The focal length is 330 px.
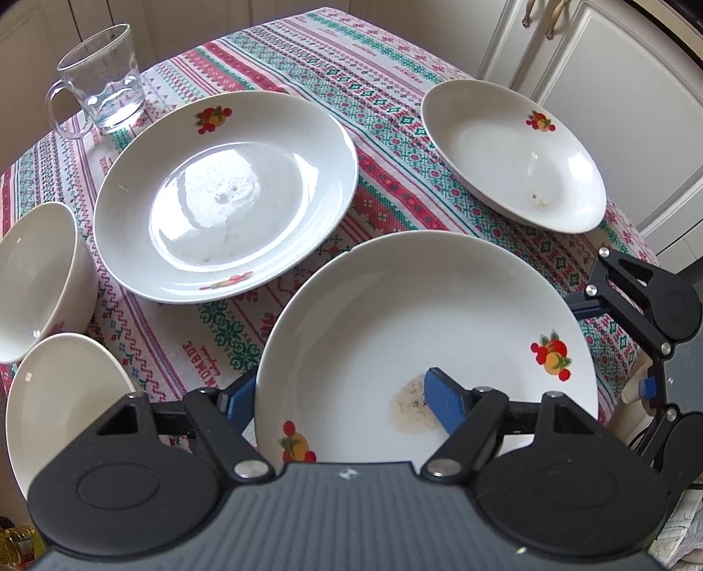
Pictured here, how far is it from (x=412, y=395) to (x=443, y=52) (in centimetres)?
96.9

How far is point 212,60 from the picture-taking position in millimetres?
289

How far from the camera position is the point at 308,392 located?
0.145 meters

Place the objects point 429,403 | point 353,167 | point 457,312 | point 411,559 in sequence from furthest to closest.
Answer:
point 353,167 → point 457,312 → point 429,403 → point 411,559

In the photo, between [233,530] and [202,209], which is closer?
[233,530]

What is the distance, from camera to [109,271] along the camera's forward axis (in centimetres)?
15.1

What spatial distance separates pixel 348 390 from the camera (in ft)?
0.498

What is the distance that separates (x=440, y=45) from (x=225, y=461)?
3.393 feet

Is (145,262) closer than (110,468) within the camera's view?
No

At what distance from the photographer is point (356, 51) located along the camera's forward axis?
1.011 feet

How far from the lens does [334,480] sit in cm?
5.8

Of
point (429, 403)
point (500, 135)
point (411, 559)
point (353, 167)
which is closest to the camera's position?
point (411, 559)

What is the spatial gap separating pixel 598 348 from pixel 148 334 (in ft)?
1.029

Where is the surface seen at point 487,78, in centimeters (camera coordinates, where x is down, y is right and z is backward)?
(-58.2, 37.3, -67.6)

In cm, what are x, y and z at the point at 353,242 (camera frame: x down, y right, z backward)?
(-3.4, 0.3, -20.8)

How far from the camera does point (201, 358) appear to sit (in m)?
0.172

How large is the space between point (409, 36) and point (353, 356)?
1.039m

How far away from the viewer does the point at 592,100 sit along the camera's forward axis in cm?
49.3

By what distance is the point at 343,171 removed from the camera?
0.644 feet

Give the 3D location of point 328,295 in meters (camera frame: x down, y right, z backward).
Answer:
(0.000, -0.009, -0.151)

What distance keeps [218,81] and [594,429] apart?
0.390m

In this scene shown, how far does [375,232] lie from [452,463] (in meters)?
0.169
